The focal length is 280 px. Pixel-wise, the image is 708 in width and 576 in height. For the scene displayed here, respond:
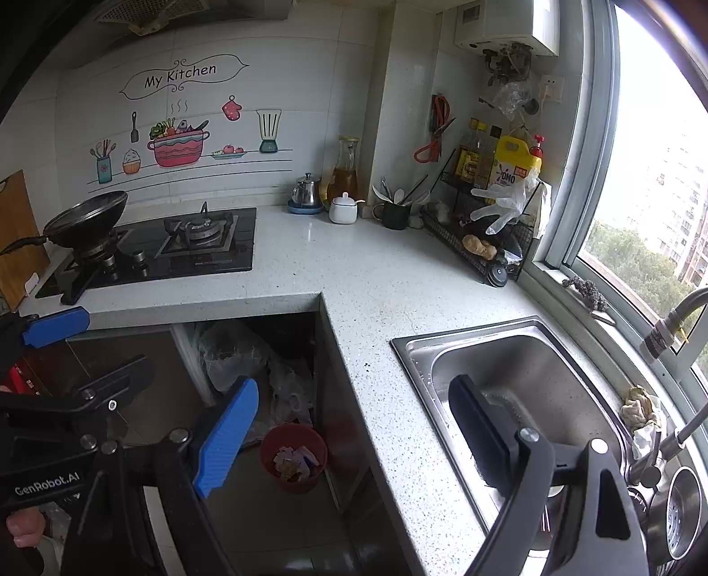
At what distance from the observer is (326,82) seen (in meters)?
0.723

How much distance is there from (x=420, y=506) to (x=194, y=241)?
0.723 meters

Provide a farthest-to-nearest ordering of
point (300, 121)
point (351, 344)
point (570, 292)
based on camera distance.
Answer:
point (300, 121) → point (570, 292) → point (351, 344)

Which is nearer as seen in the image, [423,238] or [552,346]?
[552,346]

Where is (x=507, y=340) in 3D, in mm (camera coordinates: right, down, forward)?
(315, 103, 488)

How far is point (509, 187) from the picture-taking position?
0.555 meters

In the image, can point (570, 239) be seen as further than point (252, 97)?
No

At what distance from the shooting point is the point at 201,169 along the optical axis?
76.7 centimetres

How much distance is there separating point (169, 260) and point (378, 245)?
21.24 inches

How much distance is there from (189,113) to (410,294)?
88.9cm

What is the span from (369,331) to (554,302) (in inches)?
19.46

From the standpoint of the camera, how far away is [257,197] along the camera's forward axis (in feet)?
2.896

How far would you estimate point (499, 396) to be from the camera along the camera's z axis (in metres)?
0.563

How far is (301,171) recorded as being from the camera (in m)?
0.885

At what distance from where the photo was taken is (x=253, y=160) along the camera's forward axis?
81.3cm

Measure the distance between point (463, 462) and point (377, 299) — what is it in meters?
0.335

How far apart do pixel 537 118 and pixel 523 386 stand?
2.272 feet

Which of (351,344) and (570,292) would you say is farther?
(570,292)

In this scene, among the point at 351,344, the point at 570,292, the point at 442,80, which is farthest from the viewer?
the point at 442,80

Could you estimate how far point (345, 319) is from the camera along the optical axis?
1.517ft

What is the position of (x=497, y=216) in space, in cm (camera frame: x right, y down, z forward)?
(35.8, -18.3, 60.4)

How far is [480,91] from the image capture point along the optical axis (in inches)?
26.32

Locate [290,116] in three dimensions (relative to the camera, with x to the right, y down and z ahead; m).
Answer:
(-0.208, -0.575, 0.763)
